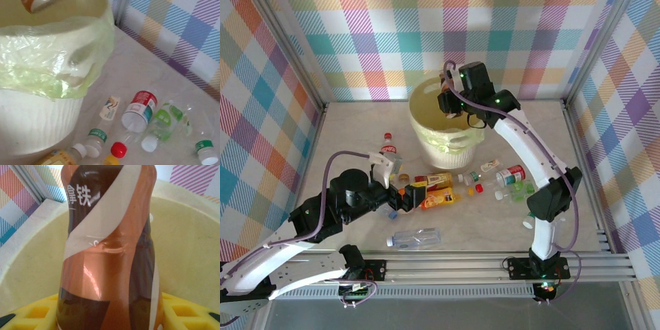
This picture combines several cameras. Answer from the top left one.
From one end to the other, the red-and-white bottle located at <140, 110> is roughly 11.0 centimeters.
The span of the red-and-white bottle located at <140, 110> from edge to edge is 6.0 centimeters.
